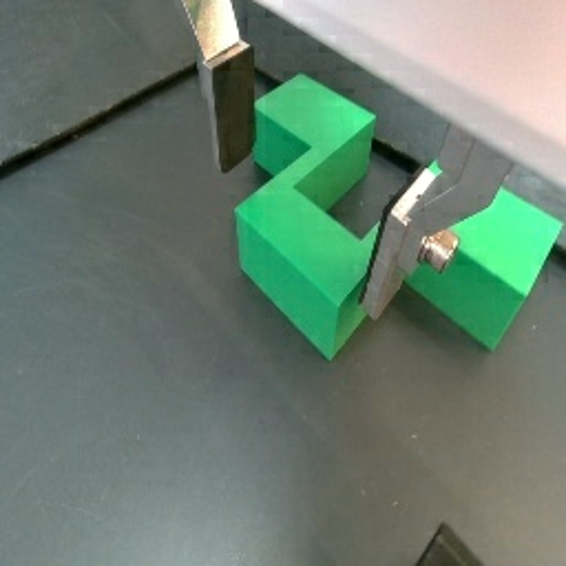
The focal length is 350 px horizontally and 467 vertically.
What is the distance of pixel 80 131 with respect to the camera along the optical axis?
9.81 inches

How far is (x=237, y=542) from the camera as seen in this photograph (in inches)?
4.65

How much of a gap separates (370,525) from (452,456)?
39 mm

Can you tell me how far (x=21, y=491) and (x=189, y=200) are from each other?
13.4cm

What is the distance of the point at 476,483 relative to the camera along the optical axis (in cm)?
12.7

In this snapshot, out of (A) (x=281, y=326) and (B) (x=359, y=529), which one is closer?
(B) (x=359, y=529)

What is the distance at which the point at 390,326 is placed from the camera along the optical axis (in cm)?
16.3

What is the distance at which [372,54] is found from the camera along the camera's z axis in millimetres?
71

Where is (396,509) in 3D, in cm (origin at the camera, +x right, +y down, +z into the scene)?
(4.3, 6.0, 12.3)

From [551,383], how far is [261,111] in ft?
0.579

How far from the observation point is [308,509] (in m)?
0.123

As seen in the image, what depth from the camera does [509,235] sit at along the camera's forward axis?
0.492ft

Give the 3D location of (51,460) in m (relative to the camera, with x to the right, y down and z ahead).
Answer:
(-0.087, 0.051, 0.132)

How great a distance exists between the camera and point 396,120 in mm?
224

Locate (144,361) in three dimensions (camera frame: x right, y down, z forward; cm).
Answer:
(-5.9, 2.5, 15.4)

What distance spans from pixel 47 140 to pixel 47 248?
0.256ft

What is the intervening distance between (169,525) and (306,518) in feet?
0.159

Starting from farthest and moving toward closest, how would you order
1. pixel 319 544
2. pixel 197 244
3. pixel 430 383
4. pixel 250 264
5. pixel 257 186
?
pixel 257 186 → pixel 197 244 → pixel 250 264 → pixel 430 383 → pixel 319 544

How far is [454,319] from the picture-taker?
16.3 cm

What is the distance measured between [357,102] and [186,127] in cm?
12.3

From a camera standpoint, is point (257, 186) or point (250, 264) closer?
point (250, 264)

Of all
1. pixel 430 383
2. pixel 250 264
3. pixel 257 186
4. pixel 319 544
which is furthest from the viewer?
pixel 257 186

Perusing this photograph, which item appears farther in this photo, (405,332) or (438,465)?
(405,332)
